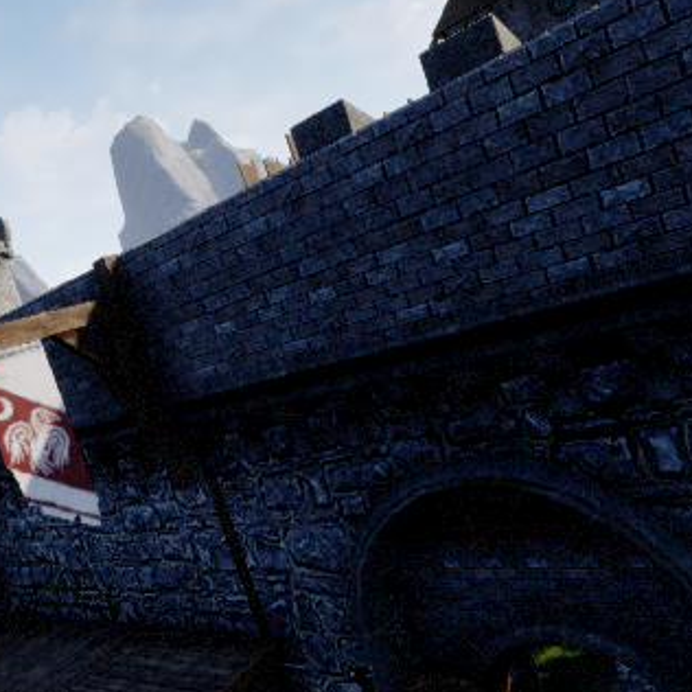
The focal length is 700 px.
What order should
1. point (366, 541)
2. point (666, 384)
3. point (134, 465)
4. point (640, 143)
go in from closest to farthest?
point (640, 143), point (666, 384), point (366, 541), point (134, 465)

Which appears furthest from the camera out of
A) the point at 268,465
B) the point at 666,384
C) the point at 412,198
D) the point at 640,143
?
the point at 268,465

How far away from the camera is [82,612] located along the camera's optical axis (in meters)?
15.6

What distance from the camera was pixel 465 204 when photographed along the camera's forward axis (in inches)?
307

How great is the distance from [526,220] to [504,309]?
99 cm

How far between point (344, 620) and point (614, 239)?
23.5ft

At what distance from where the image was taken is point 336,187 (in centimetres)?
861

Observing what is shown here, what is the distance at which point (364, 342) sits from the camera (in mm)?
8948

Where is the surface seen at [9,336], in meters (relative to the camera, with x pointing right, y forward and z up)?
(-4.78, 9.55, 0.14)

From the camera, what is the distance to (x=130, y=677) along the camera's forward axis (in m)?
12.1

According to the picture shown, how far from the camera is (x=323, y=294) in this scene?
911 cm

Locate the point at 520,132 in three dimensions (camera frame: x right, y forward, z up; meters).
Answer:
(1.72, 7.30, 2.15)

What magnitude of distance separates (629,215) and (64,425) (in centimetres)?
759

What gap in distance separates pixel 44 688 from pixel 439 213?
11.3 m

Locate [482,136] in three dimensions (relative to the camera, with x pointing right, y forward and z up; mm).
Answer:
(1396, 7509, 2181)

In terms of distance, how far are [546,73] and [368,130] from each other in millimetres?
2039

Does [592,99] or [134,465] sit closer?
[592,99]

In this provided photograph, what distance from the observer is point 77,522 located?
1472 cm

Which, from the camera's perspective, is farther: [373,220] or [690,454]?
[373,220]

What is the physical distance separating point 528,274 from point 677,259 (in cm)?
139

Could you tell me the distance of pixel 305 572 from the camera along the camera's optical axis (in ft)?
37.0

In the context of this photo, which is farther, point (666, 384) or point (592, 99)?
point (666, 384)

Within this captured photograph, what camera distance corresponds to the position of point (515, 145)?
735cm
